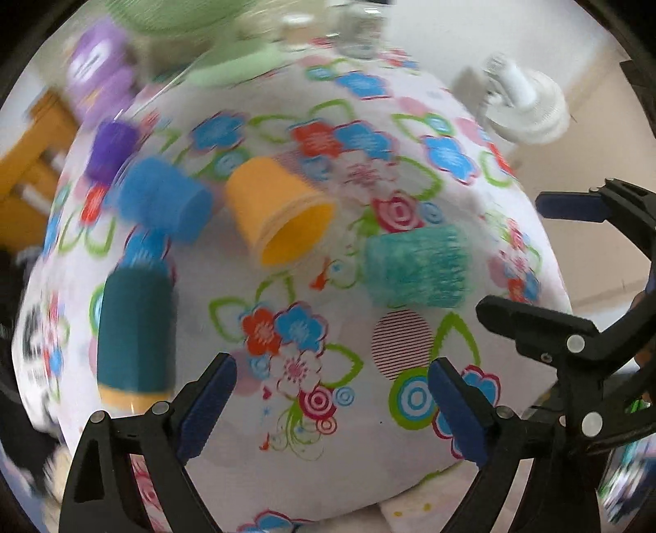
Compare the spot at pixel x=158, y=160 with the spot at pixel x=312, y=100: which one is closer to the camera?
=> The spot at pixel x=158, y=160.
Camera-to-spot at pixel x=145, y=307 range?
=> Approximately 0.150 meters.
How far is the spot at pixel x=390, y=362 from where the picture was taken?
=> Approximately 0.200 meters.
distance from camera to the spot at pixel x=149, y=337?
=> Approximately 0.147 meters.
